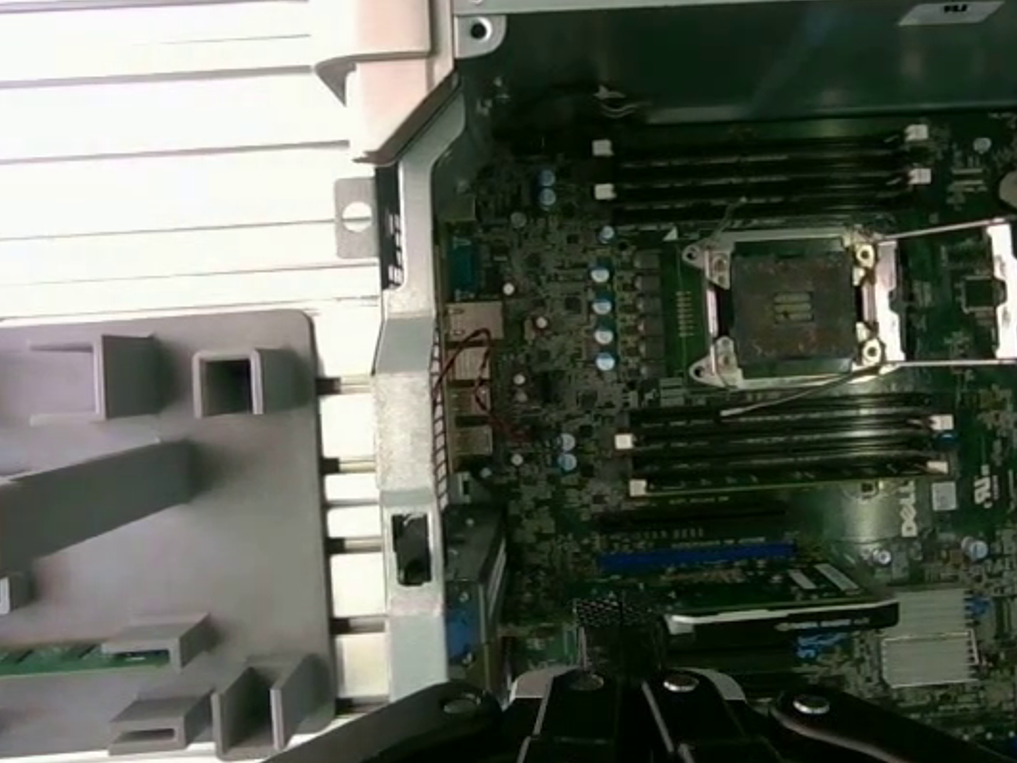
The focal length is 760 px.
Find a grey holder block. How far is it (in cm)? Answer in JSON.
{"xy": [127, 388], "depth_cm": 34.9}
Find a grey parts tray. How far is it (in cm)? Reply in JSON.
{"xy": [148, 599], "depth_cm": 36.9}
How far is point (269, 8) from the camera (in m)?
0.384
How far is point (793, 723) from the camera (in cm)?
9.8
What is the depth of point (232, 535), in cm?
37.1
